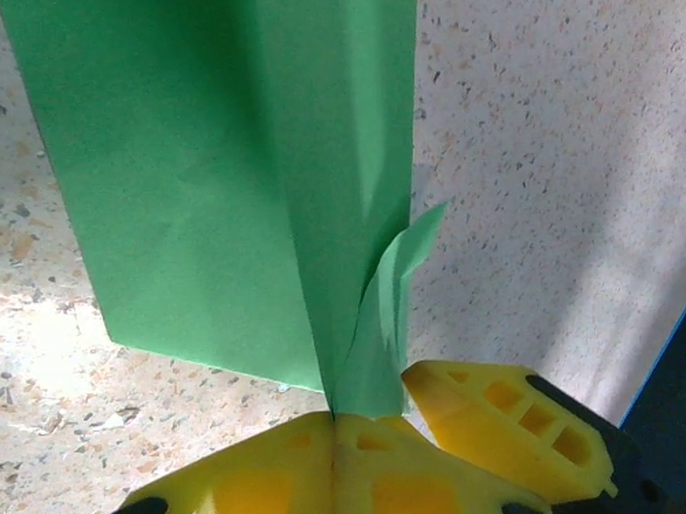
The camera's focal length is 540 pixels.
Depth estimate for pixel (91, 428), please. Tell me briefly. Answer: Pixel (91, 428) sits 12.8cm from the camera.
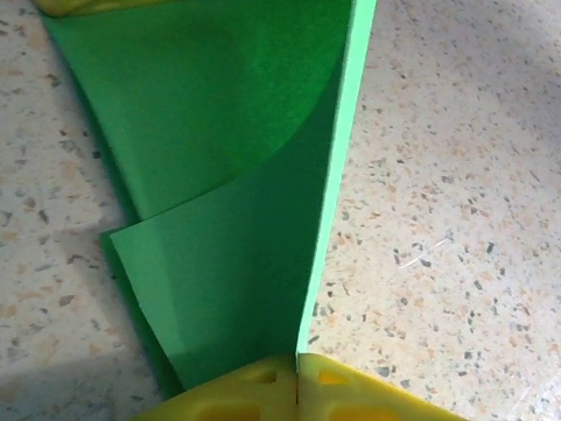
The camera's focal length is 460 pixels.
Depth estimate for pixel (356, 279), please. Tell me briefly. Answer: Pixel (356, 279) sits 12.8cm from the camera.
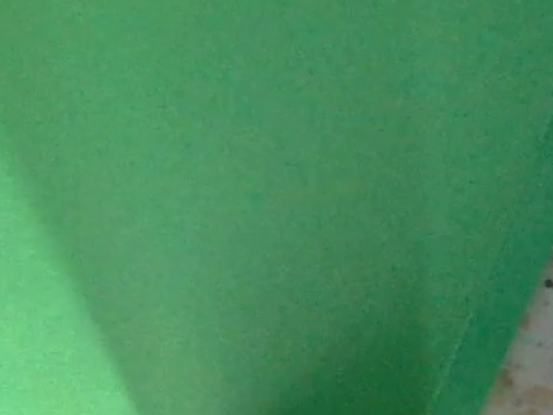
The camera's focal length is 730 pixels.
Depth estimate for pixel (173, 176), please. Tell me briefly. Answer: Pixel (173, 176) sits 8.4cm from the camera.
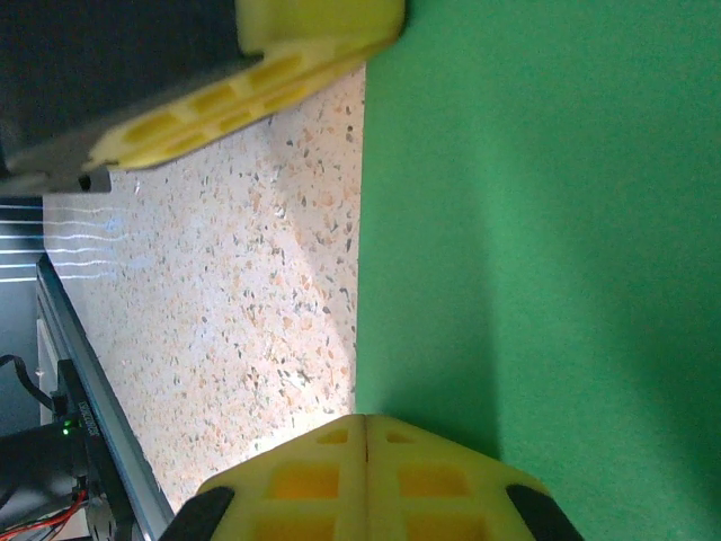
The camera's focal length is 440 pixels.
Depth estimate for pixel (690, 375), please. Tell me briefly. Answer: Pixel (690, 375) sits 5.4cm from the camera.
